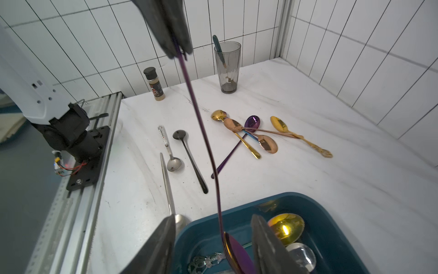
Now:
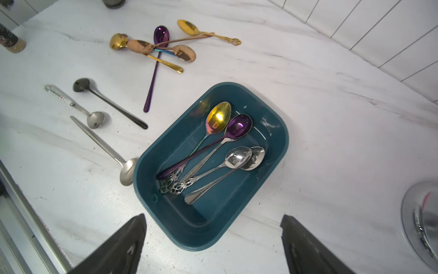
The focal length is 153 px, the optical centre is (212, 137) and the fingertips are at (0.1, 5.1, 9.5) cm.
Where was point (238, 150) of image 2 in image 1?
out of view
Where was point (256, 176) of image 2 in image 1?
out of view
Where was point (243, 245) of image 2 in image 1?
out of view
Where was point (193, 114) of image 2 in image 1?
[255, 206]
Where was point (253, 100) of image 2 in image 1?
[334, 232]
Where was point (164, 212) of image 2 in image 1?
out of view
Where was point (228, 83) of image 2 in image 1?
[308, 199]
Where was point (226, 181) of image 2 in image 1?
out of view
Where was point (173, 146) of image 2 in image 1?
[222, 228]
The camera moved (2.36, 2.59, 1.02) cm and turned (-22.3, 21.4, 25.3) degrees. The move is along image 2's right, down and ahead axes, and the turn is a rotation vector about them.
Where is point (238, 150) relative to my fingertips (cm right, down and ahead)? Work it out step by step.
In image 1: out of view, so can't triangulate
Depth: about 29.0 cm
Right of the camera = (x - centre x) * depth / focal length = (238 - 212) * 29.0 / 153 = 4.9 cm
Down from the camera = (y - centre y) * depth / focal length = (150 - 137) * 29.0 / 153 = 2.5 cm
Offset = (right, down, depth) - fingertips = (4.9, 2.5, 29.0) - (0.1, 5.1, 9.5) = (4.8, -2.6, 19.5) cm
Between the fingers? no
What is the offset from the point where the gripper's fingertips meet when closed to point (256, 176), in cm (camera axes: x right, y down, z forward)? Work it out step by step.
In image 1: out of view, so can't triangulate
Depth: about 27.5 cm
Right of the camera: about 7.8 cm
Down from the camera: about 6.5 cm
Offset = (right, down, depth) - fingertips = (7.8, 6.5, 27.5) - (0.1, 5.1, 9.5) = (7.7, 1.4, 18.0) cm
Between the fingers? no
